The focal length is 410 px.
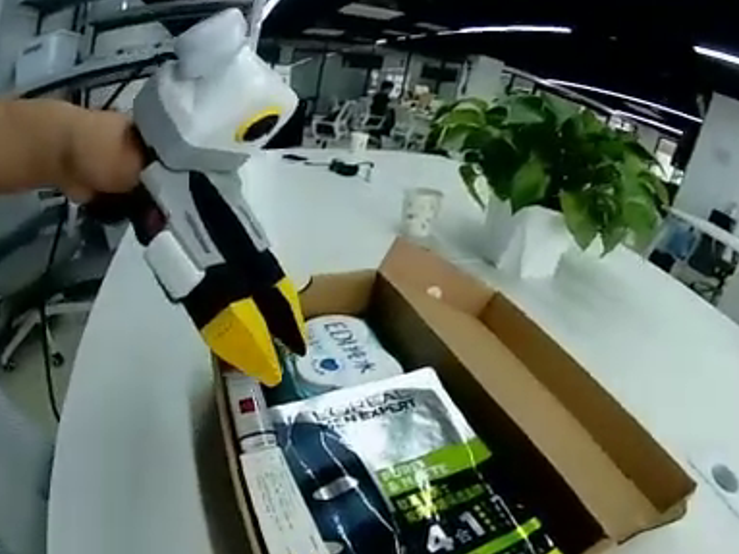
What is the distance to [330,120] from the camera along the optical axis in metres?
5.049

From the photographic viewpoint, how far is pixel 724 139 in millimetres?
3522

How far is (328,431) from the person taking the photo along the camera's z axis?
22.1cm

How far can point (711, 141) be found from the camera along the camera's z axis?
3699 millimetres

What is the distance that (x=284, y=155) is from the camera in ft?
4.572

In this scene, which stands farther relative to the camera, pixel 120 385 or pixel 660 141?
pixel 660 141

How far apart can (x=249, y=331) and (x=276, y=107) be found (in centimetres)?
11.7

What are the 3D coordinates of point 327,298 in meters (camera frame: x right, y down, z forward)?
(-0.037, 0.018, 0.357)

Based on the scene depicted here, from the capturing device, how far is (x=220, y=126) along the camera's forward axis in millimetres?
188

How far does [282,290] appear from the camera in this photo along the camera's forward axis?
24.8 cm

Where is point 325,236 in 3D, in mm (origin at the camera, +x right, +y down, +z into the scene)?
(-75, -70, 685)

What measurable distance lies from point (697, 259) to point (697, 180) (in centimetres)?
162.7

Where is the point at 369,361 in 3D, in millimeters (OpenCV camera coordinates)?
(0, 60, 287)

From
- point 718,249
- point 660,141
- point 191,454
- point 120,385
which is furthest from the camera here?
point 660,141

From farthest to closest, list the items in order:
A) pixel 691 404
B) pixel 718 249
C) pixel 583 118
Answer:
pixel 718 249 → pixel 583 118 → pixel 691 404

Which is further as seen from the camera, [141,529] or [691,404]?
[691,404]

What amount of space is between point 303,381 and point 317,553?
0.124m

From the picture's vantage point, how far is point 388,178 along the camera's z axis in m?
1.177

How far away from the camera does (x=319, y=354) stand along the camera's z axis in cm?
29.1

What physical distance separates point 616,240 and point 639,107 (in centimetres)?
626.2

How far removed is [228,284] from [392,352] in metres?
0.175

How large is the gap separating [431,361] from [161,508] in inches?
8.84

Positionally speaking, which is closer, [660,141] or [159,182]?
[159,182]
